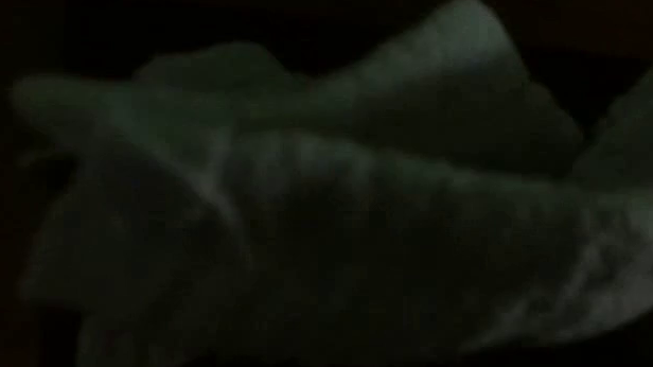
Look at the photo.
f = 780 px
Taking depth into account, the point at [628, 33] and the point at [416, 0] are 7.8 centimetres apart.
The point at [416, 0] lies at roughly 25.4 centimetres from the camera.
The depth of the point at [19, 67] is 24.2 centimetres.
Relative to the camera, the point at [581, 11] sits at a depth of 26.2 centimetres.
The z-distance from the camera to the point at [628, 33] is 26.7 centimetres.
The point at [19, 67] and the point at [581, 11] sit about 18.6 centimetres from each other.
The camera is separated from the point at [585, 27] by 26.4 centimetres.
